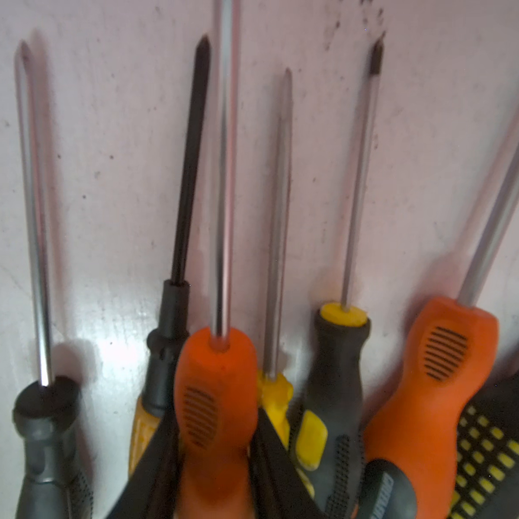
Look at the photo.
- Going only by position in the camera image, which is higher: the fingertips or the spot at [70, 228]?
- the spot at [70, 228]
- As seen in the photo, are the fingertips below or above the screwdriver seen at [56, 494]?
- above
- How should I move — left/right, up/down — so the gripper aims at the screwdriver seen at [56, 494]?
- 5.9 centimeters left; 2.8 centimeters down
